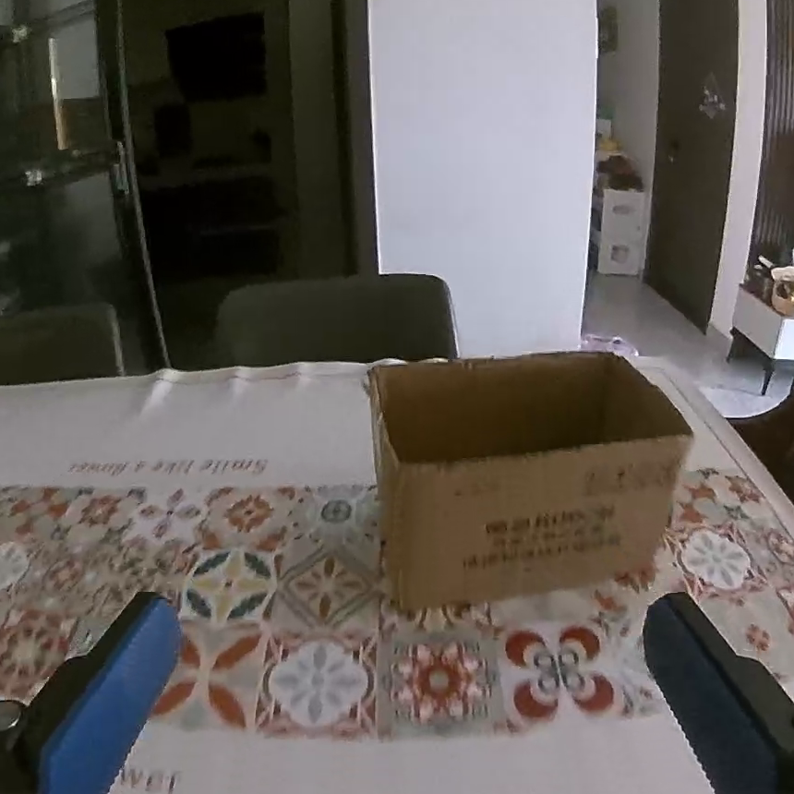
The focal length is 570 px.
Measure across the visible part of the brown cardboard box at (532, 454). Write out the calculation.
Actual span ≈ 20.2 cm
Edges: (525, 357), (544, 590)
Span in pixels = √((544 − 525)² + (590 − 357)²) = 234 px
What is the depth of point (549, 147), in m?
1.330
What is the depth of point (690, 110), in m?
2.559
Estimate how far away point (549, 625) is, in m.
0.430
